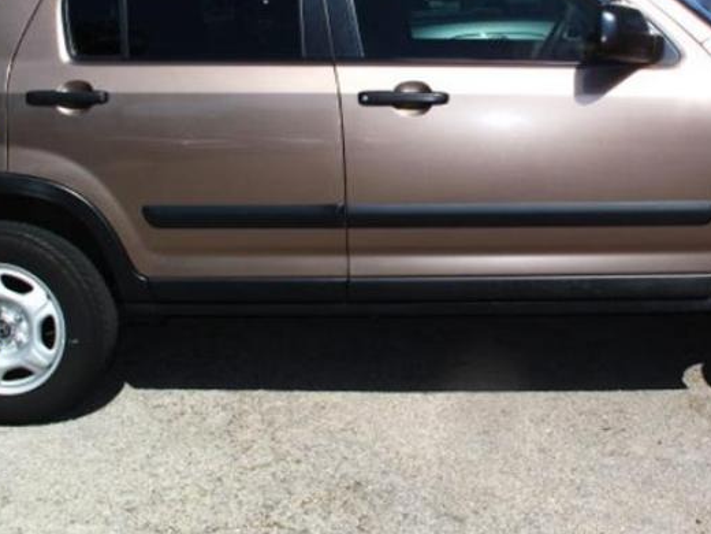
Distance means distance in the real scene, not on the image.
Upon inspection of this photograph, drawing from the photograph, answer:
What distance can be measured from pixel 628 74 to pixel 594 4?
0.91ft

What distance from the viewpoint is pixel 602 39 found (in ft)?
11.4

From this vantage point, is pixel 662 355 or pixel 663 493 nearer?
pixel 663 493

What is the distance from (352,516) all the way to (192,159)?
1.26 m

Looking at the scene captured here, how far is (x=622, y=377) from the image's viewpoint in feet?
14.5

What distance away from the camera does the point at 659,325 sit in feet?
16.3

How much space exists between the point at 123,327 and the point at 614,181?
2441mm

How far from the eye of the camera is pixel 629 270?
3756 mm

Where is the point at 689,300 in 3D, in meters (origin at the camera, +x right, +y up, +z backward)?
(1.14, -0.11, -3.79)

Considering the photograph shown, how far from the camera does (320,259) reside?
12.5 ft

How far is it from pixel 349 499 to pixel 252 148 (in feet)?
3.81

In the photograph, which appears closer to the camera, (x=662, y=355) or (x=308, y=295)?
(x=308, y=295)

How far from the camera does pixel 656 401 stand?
164 inches

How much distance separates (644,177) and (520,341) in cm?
136

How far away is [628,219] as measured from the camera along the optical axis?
368 centimetres

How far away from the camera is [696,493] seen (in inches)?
136

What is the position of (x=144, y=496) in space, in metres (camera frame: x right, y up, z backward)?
(-0.66, -0.71, -3.60)

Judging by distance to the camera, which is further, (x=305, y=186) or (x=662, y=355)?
(x=662, y=355)

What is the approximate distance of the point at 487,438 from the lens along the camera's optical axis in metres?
3.90

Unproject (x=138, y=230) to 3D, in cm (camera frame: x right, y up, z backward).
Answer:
(-74, 13, -386)

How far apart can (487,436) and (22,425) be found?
1.66 metres
